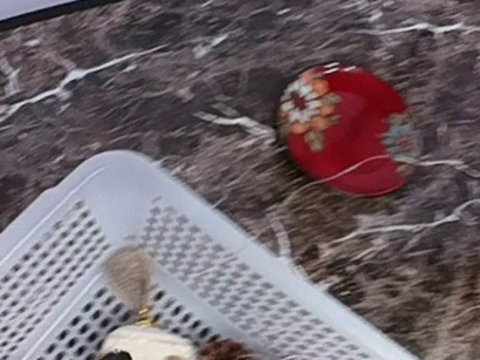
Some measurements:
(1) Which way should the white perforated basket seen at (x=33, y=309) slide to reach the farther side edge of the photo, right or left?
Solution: right
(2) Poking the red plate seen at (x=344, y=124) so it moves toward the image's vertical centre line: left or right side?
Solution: right
